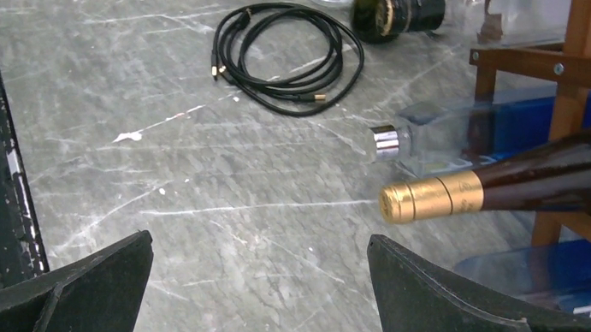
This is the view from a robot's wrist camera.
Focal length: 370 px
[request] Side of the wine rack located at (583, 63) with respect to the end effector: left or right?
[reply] right
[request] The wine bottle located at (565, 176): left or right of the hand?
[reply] right
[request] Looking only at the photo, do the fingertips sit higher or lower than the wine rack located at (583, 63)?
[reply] lower
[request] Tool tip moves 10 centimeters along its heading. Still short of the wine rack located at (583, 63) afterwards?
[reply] yes
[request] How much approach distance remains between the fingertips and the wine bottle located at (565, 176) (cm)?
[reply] 8 centimeters
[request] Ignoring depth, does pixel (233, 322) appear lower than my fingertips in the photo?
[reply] yes
